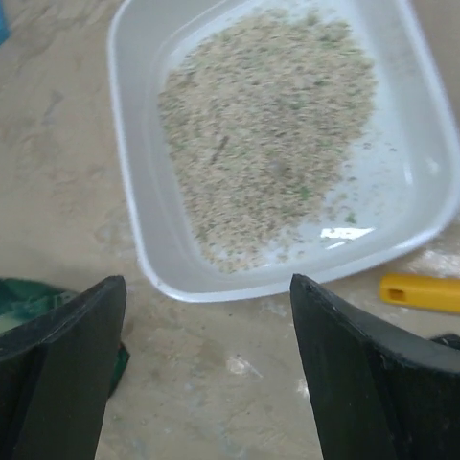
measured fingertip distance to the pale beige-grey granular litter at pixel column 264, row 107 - 282 mm
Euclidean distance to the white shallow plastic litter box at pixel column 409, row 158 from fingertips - 270 mm
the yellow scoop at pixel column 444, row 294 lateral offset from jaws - 185 mm to the right
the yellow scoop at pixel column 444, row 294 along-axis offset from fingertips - 70 mm
